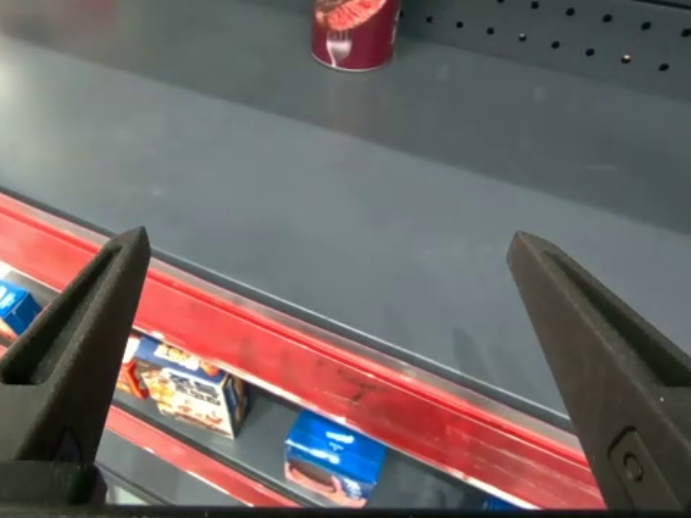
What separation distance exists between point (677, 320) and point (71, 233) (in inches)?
13.73

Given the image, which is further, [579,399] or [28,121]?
[28,121]

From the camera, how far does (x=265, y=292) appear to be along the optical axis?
0.250 m

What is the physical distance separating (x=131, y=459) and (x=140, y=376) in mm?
376

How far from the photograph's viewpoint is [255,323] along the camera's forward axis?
25.4 cm

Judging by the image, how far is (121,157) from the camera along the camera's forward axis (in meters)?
0.297

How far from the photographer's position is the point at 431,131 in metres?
0.353

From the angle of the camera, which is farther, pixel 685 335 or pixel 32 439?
pixel 685 335

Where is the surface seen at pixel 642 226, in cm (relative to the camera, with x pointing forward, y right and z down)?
(32.2, 19.1, -2.1)

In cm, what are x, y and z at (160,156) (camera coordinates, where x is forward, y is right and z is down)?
(30.1, -12.3, -6.9)

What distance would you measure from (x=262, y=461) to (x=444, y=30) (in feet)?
1.605

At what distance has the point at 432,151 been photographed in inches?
13.38

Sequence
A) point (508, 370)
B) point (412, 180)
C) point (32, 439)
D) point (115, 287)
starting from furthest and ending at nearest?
point (412, 180) → point (508, 370) → point (115, 287) → point (32, 439)

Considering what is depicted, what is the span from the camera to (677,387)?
0.279ft

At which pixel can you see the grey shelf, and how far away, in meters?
[315, 187], 0.303 meters

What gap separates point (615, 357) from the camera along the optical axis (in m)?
0.088

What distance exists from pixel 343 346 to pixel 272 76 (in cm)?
23.4

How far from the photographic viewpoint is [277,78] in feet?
1.209
